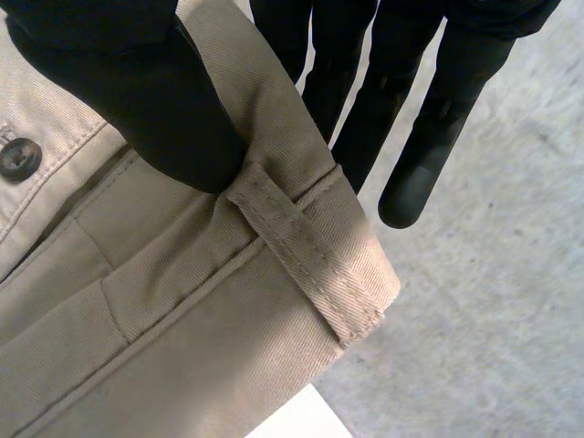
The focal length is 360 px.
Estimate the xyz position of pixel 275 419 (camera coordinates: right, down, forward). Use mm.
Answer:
(-21, 306, 538)

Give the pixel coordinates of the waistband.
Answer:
[182, 300]

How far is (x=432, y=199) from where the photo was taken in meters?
0.592

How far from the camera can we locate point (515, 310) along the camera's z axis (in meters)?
0.556

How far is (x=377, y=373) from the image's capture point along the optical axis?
0.637 m

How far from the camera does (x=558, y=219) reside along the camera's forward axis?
0.531m

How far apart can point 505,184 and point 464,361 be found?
0.962 feet

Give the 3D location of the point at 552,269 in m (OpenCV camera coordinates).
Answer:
(0.397, 0.081, 0.536)

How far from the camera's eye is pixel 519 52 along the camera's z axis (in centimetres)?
53.8

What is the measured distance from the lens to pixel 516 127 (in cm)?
54.5

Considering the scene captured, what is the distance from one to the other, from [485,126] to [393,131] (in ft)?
0.459

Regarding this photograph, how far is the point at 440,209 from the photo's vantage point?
588 mm

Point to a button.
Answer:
[19, 157]

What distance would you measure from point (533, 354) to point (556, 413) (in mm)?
92

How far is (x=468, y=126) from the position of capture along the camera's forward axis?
0.568 meters

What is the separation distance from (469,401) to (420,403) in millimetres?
79
